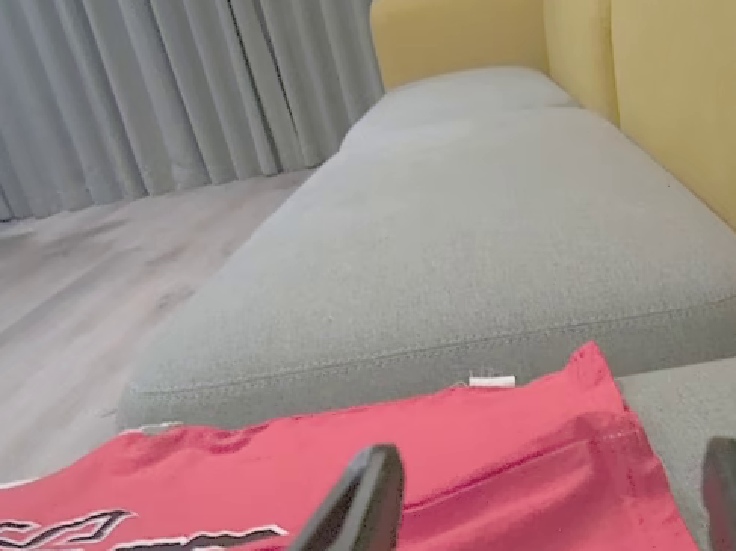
camera-nearest of the spot at pixel (387, 127) and the spot at pixel (494, 349): the spot at pixel (494, 349)
distance from camera to the spot at pixel (664, 76): 101.1 cm
the spot at pixel (408, 296) distance from lens: 60.3 cm
depth at the spot at pixel (253, 133): 369.1 cm
depth of the spot at pixel (191, 212): 320.1 cm
